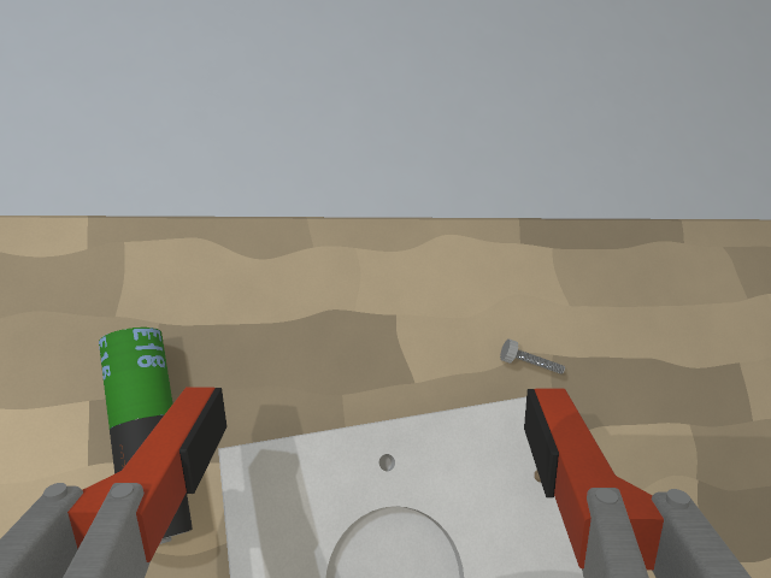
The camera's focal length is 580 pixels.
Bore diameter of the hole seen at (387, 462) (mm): 6 mm
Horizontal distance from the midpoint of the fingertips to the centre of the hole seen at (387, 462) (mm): 18 mm
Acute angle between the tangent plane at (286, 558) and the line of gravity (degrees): 90°
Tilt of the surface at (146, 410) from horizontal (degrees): 17°
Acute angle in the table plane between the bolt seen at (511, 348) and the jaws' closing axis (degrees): 16°
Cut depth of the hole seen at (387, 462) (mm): 7 mm
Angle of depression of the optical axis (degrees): 66°
